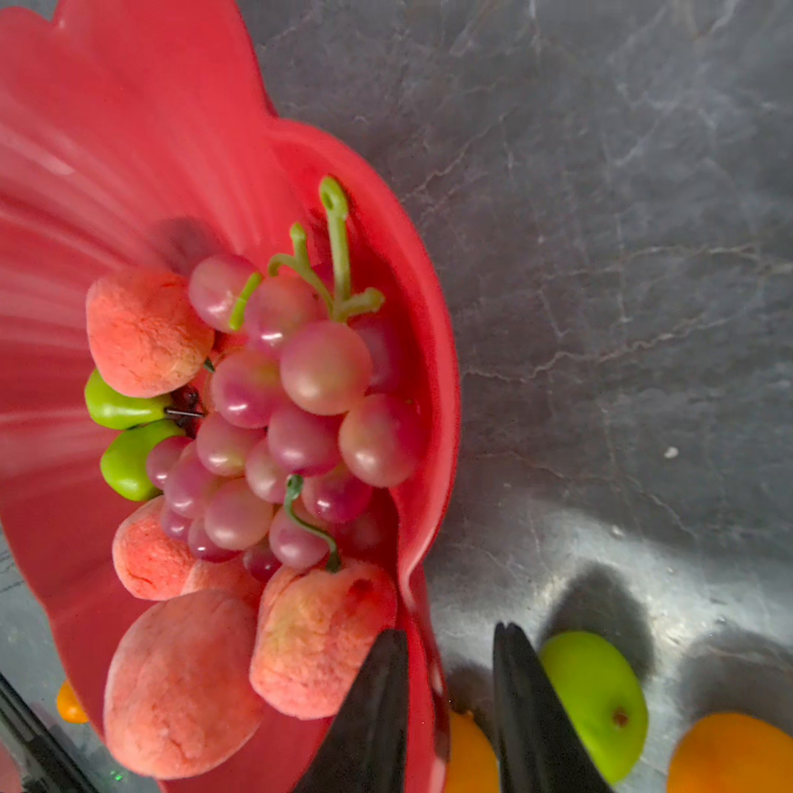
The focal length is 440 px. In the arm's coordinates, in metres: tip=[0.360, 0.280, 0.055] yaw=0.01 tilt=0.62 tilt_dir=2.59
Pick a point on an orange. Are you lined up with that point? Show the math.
Orange: at (736, 755)
Going straight down, the gripper lands at: (442, 646)
Offset right in the image ≈ 0.055 m
Offset up in the image ≈ -0.020 m
Image right, in the arm's axes = (cos(yaw), sin(yaw)) = (cos(0.01), sin(0.01)) = (1.000, 0.010)
Image up, in the arm's axes = (-sin(yaw), cos(yaw)) = (-0.010, 1.000)
Move = offset right · image right + offset up · image up = 0.055 · (1.000, 0.010) + (-0.020) · (-0.010, 1.000) = (0.055, -0.019) m
New position = tip + move = (0.360, 0.280) + (0.055, -0.019) = (0.415, 0.261) m
Distance to move = √(0.055² + (-0.019)²) = 0.058 m
Lined up (within 0.02 m)? 0.058 ≥ 0.02, so no
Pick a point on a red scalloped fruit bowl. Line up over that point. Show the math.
Red scalloped fruit bowl: at (128, 144)
Going straight down, the gripper lands at: (442, 646)
Offset right in the image ≈ -0.123 m
Offset up in the image ≈ 0.118 m
Image right, in the arm's axes = (cos(yaw), sin(yaw)) = (cos(0.01), sin(0.01)) = (1.000, 0.010)
Image up, in the arm's axes = (-sin(yaw), cos(yaw)) = (-0.010, 1.000)
Move = offset right · image right + offset up · image up = -0.123 · (1.000, 0.010) + 0.118 · (-0.010, 1.000) = (-0.124, 0.117) m
New position = tip + move = (0.360, 0.280) + (-0.124, 0.117) = (0.236, 0.397) m
Distance to move = √((-0.124)² + 0.117²) = 0.170 m
Lined up to begin with (within 0.02 m)? 0.170 ≥ 0.02, so no
